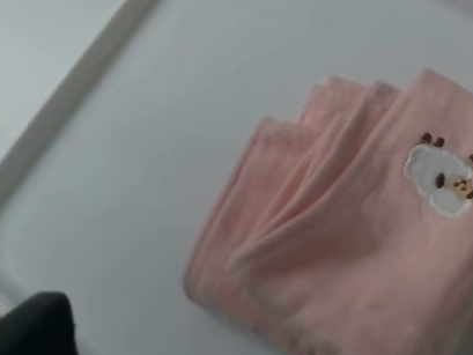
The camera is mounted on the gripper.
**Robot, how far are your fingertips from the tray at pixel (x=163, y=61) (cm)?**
33.8 cm

